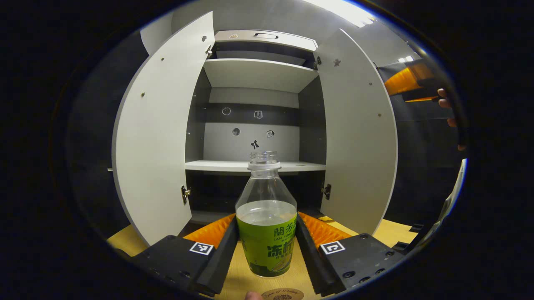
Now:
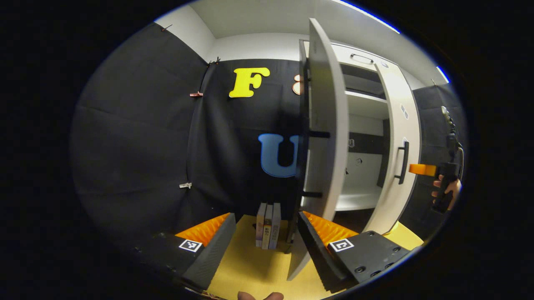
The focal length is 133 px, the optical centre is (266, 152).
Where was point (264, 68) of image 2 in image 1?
hidden
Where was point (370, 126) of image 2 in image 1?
[285, 99]
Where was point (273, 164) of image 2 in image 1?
hidden
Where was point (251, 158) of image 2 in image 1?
hidden
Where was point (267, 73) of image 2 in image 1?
hidden
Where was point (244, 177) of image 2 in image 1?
hidden
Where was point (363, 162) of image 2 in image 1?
[275, 134]
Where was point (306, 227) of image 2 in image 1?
on the gripper
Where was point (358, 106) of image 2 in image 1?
[258, 75]
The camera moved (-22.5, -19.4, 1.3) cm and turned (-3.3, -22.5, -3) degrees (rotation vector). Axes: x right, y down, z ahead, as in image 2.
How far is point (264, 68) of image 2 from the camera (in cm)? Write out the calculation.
Match in image 1: hidden, so can't triangulate
Estimated depth ~ 84.1 cm
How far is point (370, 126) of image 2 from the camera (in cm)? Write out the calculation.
Match in image 1: (285, 99)
Lens distortion: too large to triangulate
Estimated depth ~ 56.1 cm
